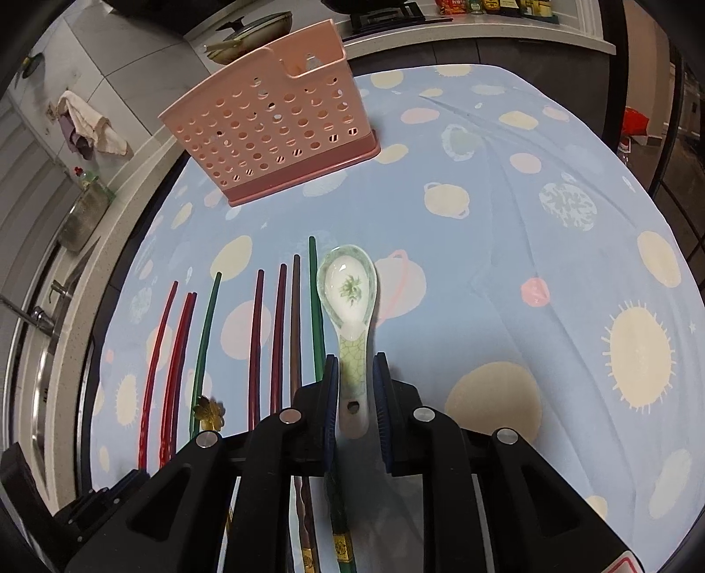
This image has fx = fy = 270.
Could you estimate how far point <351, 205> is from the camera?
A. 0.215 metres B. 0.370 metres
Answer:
A
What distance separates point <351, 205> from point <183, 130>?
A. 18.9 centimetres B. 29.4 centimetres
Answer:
A
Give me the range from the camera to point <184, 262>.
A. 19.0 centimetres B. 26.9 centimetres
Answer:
B
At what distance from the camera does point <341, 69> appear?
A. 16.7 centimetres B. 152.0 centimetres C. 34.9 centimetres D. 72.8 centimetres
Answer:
A
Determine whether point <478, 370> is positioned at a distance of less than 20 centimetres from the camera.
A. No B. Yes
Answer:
B
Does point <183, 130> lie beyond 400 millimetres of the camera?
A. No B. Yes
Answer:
A
